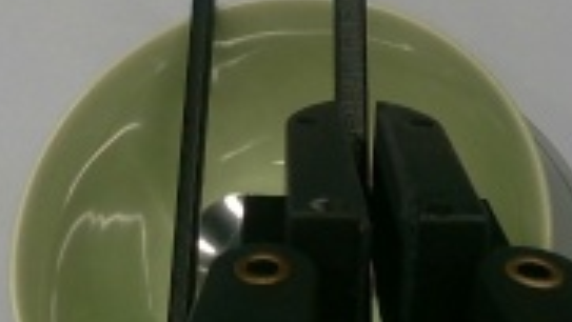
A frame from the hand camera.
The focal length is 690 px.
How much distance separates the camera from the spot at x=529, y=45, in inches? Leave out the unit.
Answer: 9.8
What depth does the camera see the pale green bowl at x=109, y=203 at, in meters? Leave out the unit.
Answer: 0.189
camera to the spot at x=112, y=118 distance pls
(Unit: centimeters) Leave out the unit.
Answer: 18.5
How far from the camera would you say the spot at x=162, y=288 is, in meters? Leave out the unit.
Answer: 0.205
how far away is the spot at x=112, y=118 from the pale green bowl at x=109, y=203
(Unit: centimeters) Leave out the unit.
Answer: 2.4
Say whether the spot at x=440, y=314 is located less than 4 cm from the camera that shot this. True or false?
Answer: False.
